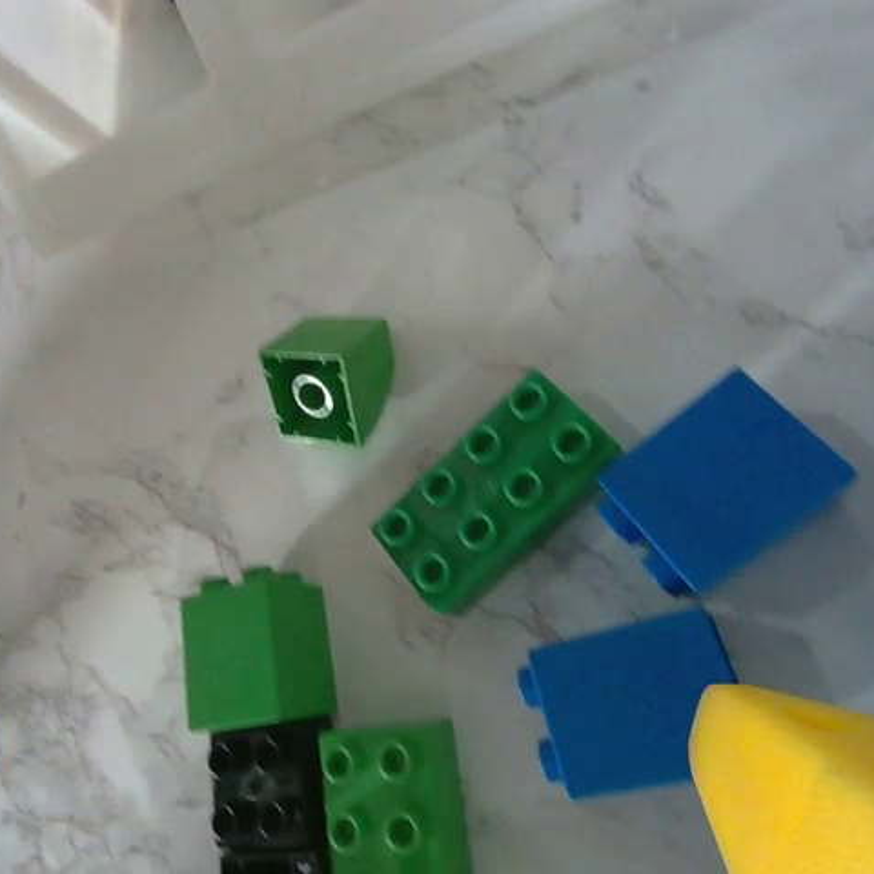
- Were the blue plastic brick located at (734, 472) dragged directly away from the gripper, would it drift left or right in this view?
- right
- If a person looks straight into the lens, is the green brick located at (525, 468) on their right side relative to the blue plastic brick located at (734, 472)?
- yes
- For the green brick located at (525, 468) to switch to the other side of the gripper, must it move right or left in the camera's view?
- left
